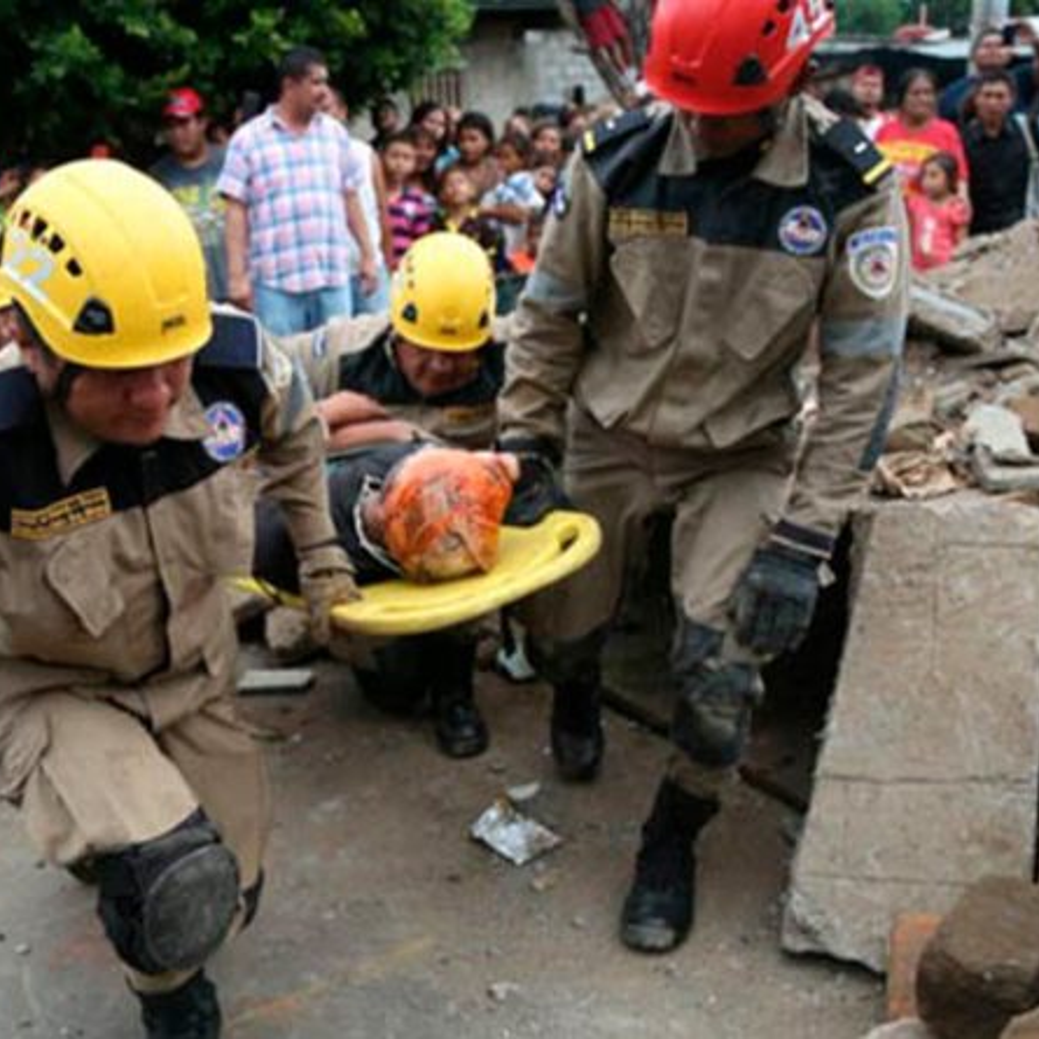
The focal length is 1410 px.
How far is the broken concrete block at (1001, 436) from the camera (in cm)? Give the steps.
Edges: (961, 432), (1025, 432)
Real span ≈ 20.6 cm
Span in pixels = 1025 − 961 = 64 px
Distance from the camera = focal length × real span / span in pixels = 1410 × 20.6 / 64 = 453.8 cm
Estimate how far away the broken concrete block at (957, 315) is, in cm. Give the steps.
Edges: (908, 299), (996, 342)
Real span ≈ 38.3 cm
Span in pixels = √((996 − 908)² + (342 − 299)²) = 98 px
Distance from the camera = focal length × real span / span in pixels = 1410 × 38.3 / 98 = 551.1 cm
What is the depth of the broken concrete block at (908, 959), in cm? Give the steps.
Edges: (918, 912), (892, 1020)
Real span ≈ 24.1 cm
Span in pixels = √((918 − 892)² + (1020 − 912)²) = 111 px
Distance from the camera = focal length × real span / span in pixels = 1410 × 24.1 / 111 = 306.1 cm
